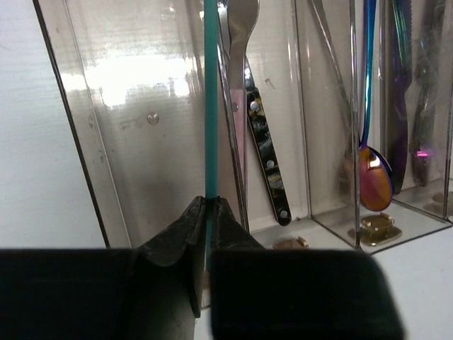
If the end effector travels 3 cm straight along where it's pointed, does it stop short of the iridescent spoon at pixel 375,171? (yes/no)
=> Yes
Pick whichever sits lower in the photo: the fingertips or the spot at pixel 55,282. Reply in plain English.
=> In the photo, the spot at pixel 55,282 appears lower than the fingertips.
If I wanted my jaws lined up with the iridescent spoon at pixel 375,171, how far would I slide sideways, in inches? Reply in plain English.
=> I need to move sideways to line up with the iridescent spoon at pixel 375,171, and the move is 5.3 in to the right.
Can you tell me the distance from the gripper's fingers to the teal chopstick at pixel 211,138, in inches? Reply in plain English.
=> Straight-line range from the fingertips to the teal chopstick at pixel 211,138: 1.5 in.
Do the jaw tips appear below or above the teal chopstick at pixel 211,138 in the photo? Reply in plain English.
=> The jaw tips appear below the teal chopstick at pixel 211,138 in the photo.
